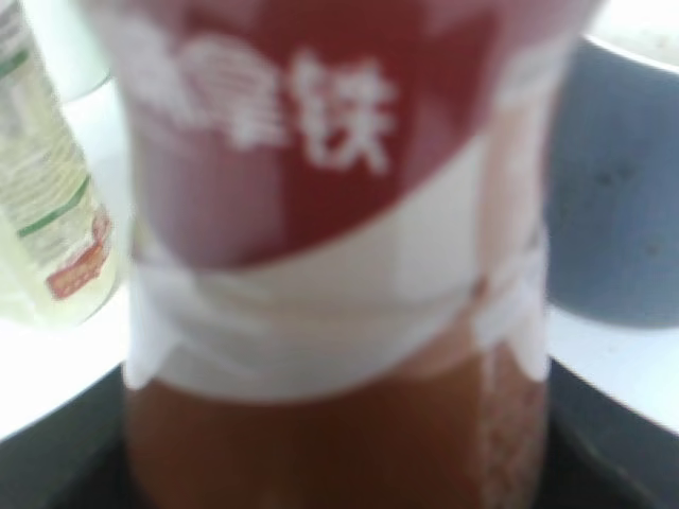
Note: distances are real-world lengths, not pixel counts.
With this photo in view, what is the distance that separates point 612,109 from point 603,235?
35mm

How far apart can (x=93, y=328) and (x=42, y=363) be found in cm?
1.6

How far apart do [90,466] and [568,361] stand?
136 mm

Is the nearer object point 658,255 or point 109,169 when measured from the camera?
point 658,255

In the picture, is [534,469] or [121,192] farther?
[121,192]

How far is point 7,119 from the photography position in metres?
0.118

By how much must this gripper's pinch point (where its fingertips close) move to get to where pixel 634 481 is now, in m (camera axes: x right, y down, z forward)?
(0.034, 0.002, -0.063)

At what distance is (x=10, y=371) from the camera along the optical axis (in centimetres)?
15.1

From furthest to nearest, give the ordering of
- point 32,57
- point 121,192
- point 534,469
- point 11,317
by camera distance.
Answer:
point 121,192 → point 11,317 → point 32,57 → point 534,469

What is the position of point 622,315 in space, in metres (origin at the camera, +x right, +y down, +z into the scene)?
(0.083, 0.024, 0.156)

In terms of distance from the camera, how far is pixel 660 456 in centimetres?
6.5

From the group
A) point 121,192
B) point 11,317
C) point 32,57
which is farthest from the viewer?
point 121,192

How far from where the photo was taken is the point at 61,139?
134 mm

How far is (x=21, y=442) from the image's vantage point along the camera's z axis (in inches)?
2.71

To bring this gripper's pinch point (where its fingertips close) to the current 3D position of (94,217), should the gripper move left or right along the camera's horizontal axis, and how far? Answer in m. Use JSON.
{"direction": "left", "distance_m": 0.070}

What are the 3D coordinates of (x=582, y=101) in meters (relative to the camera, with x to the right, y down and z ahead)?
(0.061, -0.034, 0.132)

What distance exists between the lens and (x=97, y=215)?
0.500 ft

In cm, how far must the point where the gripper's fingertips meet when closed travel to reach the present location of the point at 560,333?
8.2

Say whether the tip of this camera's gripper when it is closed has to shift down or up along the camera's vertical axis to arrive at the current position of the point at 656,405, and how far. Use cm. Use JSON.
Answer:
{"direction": "down", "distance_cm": 2.2}

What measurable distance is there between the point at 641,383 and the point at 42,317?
0.173 metres

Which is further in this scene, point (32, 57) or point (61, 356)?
point (61, 356)

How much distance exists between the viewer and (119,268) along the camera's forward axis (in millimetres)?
181

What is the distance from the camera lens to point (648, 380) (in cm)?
15.3

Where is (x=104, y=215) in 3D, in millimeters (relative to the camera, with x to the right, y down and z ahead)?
(-72, -6, 159)

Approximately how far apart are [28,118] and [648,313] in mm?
172

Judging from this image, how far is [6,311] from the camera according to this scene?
14.5cm

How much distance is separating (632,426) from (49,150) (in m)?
0.136
